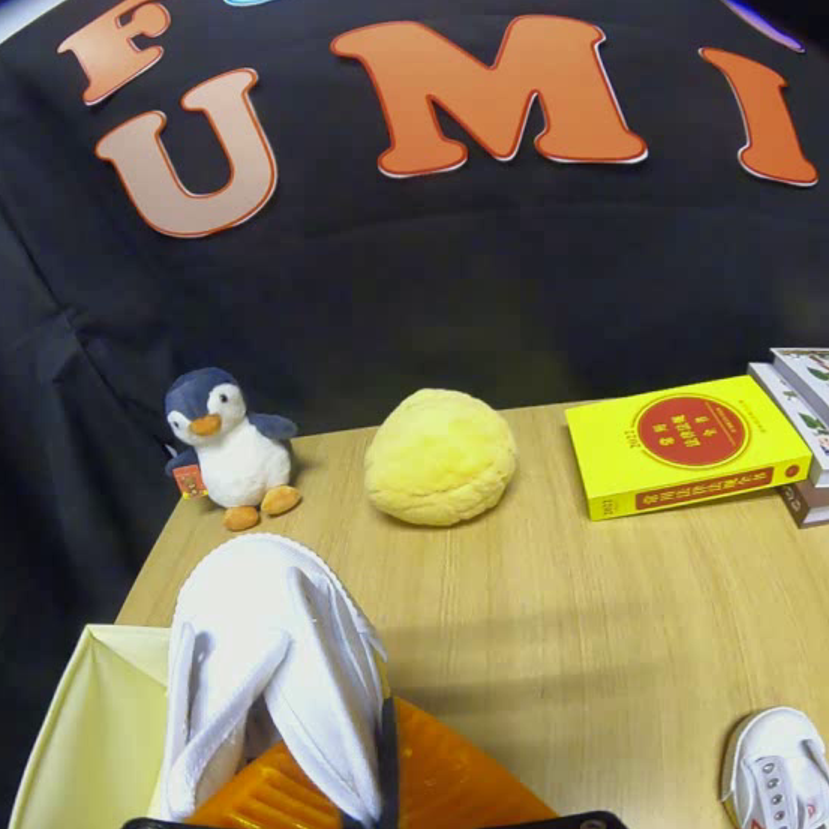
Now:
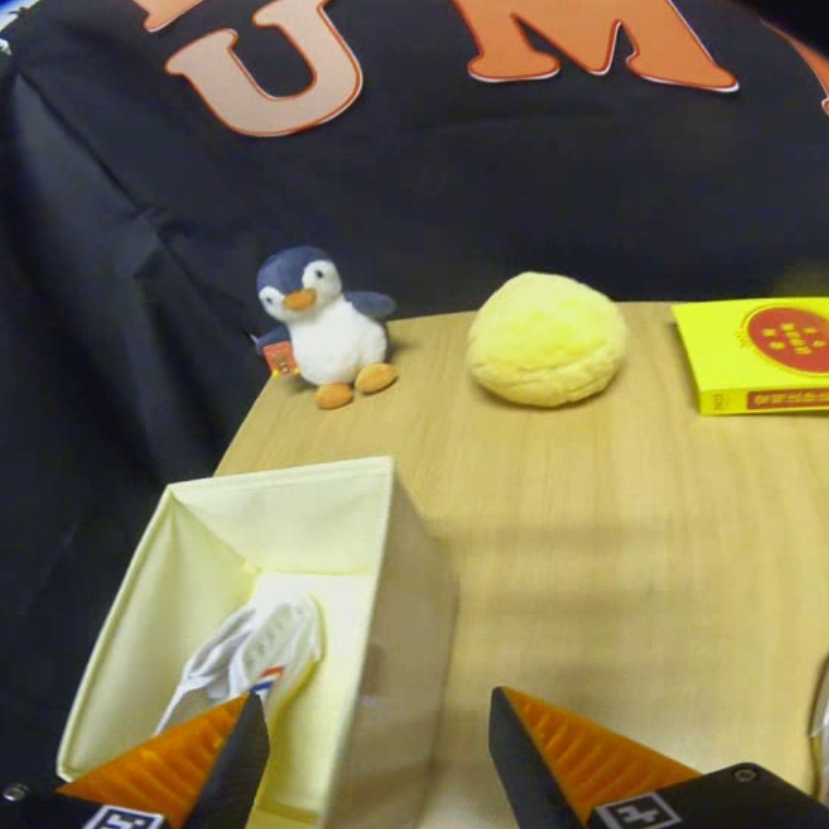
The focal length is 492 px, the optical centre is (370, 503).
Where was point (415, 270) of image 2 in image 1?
[322, 382]
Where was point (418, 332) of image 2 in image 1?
[323, 450]
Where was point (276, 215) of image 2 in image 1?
[192, 318]
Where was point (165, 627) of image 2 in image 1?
[93, 747]
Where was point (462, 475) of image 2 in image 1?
[362, 595]
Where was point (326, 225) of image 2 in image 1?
[238, 332]
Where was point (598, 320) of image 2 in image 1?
[486, 441]
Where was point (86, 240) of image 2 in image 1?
[10, 341]
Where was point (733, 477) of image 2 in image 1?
[624, 579]
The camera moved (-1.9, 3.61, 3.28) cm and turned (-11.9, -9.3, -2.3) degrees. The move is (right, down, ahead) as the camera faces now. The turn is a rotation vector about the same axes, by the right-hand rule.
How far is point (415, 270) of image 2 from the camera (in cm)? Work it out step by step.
In image 1: (322, 382)
Lens distortion: too large to triangulate
Depth by eye: about 71.7 cm
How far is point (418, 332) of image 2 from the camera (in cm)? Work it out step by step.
In image 1: (323, 450)
Lens distortion: too large to triangulate
Depth by eye: about 64.3 cm
